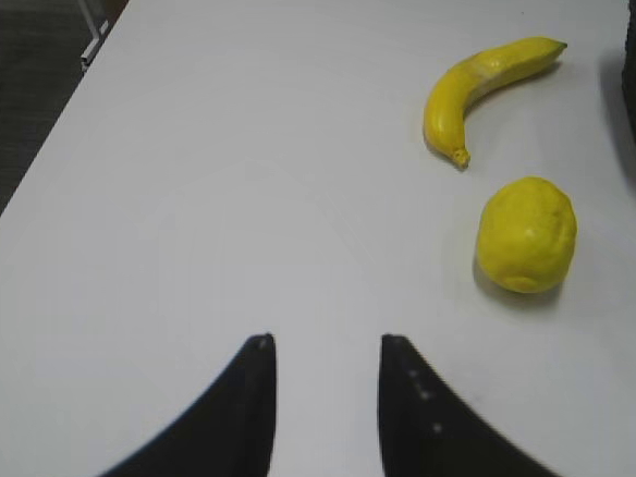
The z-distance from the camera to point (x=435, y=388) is 3.7 in.
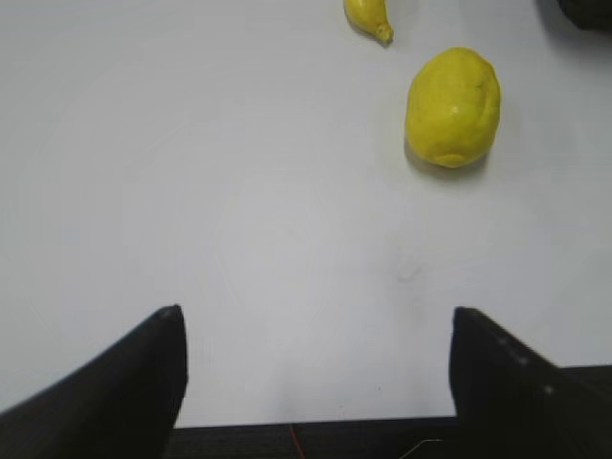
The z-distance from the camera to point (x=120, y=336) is 13.1 in.
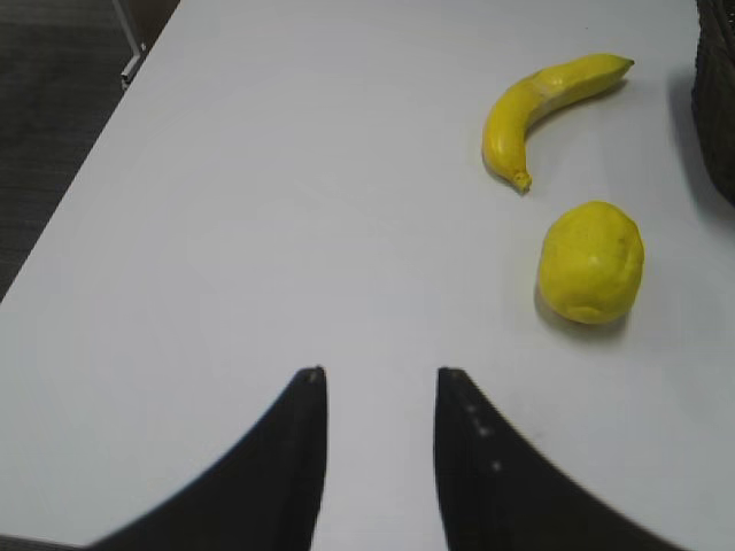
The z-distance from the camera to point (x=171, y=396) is 14.9 in.
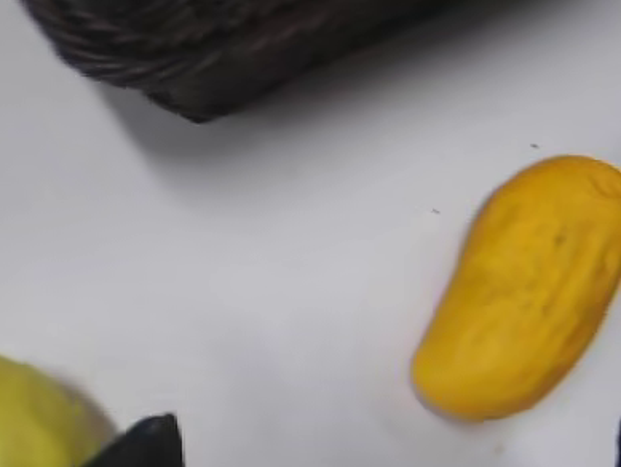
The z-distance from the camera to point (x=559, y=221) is 11.7 in.
